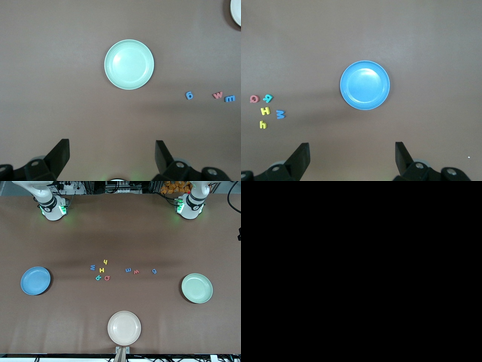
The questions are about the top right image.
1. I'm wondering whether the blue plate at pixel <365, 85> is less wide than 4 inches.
No.
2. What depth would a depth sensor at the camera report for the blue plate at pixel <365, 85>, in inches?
24 inches.
